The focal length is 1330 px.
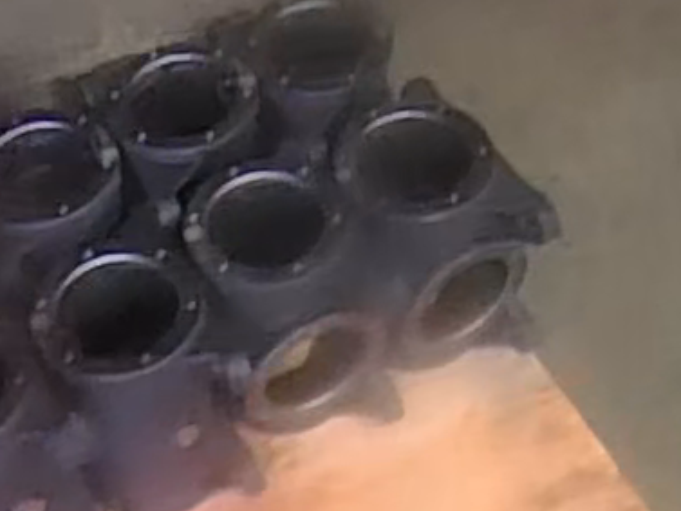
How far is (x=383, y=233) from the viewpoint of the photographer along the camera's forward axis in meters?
1.30

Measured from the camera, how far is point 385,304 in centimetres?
130.3

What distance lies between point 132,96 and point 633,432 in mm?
793

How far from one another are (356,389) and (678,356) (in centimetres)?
58.8

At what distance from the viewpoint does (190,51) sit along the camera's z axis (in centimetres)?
151.0

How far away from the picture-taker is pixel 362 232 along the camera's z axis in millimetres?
1304

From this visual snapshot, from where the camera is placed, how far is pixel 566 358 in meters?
1.83

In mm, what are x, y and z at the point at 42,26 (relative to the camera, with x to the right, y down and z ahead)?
(-483, -371, 2150)

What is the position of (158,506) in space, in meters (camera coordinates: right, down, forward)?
(-0.194, 0.268, 1.404)

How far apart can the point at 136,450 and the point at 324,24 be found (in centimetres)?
49.6

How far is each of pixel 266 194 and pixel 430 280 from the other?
0.624 feet

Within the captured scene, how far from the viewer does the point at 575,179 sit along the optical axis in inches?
81.50

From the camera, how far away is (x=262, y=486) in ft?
4.73

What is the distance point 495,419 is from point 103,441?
0.44 metres

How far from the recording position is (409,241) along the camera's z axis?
4.260 feet

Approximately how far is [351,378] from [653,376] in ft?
1.84

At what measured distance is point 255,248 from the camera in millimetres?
1315

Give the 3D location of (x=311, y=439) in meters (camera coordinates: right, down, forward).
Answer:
(-0.032, 0.206, 1.478)
